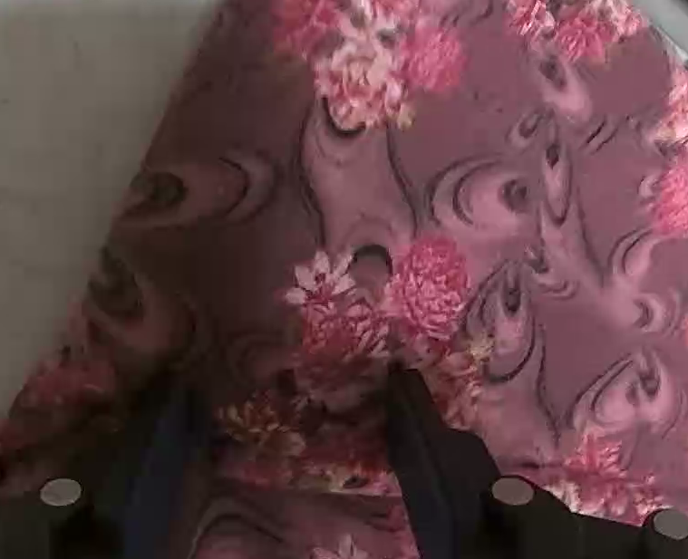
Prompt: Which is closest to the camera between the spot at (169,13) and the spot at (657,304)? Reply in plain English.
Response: The spot at (169,13) is the nearer one.

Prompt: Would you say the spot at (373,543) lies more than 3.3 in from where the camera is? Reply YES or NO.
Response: YES

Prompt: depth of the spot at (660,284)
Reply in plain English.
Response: 6.2 in, roughly.

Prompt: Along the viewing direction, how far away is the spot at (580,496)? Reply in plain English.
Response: 5.4 in from the camera.

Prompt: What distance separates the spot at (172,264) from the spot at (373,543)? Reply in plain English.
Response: That's roughly 3.0 in.

